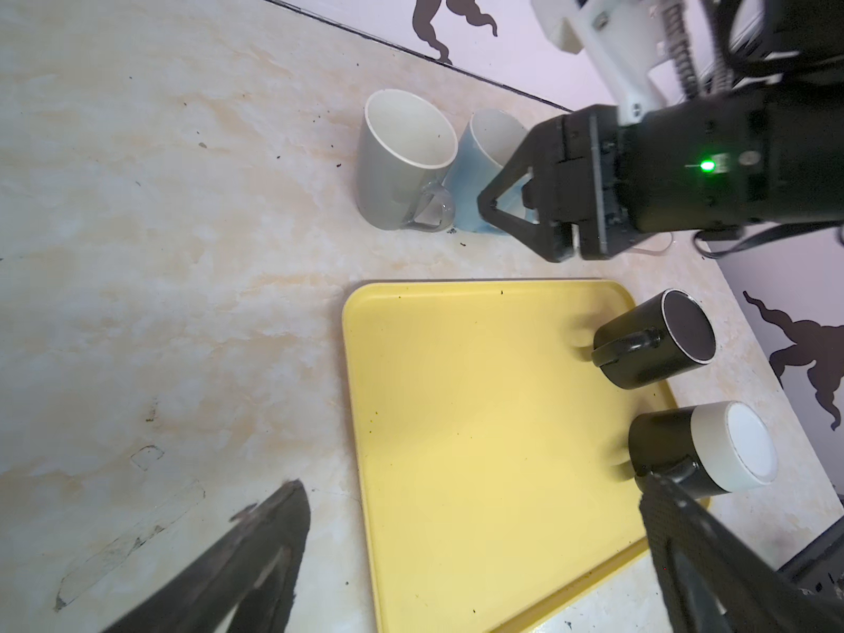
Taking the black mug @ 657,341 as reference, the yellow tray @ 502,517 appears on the left side in the photo.
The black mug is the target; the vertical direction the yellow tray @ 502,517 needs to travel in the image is up.
